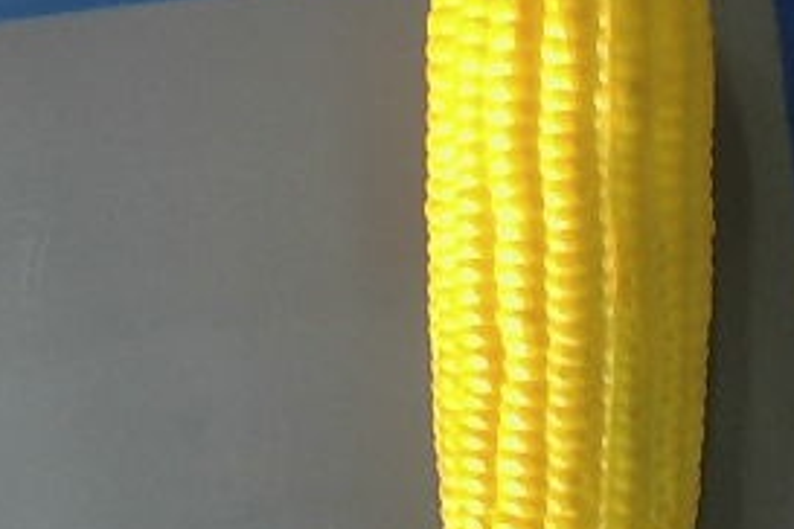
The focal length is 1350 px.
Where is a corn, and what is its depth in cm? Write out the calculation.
Location: (571, 88)
Endpoints: (434, 405), (702, 405)
Span in pixels = 702 - 434 = 268 px
Real span ≈ 4.7 cm
Depth = focal length * real span / span in pixels = 1350 * 4.7 / 268 = 23.7 cm
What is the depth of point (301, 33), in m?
0.267
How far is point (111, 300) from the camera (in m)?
0.271
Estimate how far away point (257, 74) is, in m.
0.268
